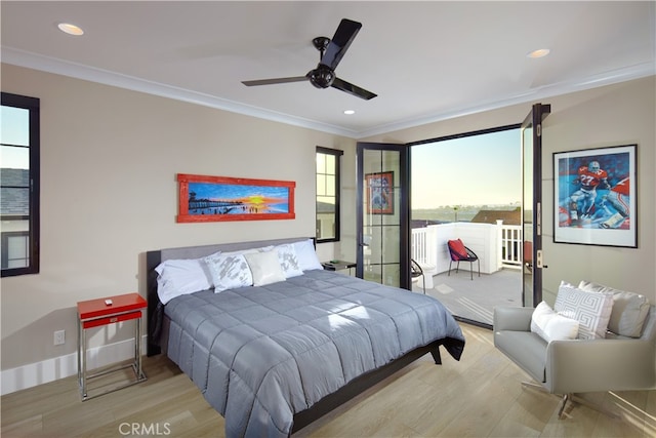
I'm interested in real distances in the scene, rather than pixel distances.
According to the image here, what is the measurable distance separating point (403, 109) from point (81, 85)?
3.26 meters

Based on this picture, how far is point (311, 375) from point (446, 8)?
2303mm

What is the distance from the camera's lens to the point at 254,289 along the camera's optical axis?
3092 mm

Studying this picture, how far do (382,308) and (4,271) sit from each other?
2926mm

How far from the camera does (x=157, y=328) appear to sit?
2.98 meters

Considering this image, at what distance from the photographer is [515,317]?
2.72 meters

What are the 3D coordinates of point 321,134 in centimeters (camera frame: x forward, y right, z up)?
(472, -10, 123)

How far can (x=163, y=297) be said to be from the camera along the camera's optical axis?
2.90 meters

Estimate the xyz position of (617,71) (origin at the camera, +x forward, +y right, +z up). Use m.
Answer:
(2.79, 2.50, 1.28)

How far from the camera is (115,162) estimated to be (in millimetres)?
2955

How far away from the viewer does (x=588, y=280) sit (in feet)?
9.93

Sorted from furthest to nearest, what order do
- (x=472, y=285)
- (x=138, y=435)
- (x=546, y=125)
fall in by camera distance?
(x=472, y=285) → (x=546, y=125) → (x=138, y=435)

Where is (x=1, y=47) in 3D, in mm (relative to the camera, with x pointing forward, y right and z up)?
(2393, -2416, 1267)

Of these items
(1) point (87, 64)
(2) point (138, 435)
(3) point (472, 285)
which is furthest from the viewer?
(3) point (472, 285)

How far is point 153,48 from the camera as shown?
242 cm

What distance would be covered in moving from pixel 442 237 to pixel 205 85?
206 inches

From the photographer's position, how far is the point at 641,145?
2744 mm

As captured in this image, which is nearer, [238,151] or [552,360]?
[552,360]

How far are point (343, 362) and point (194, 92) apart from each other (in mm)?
2954

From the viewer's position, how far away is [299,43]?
7.76 feet

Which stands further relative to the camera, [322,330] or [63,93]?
[63,93]

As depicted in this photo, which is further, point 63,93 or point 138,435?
point 63,93

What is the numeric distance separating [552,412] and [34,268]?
13.2ft
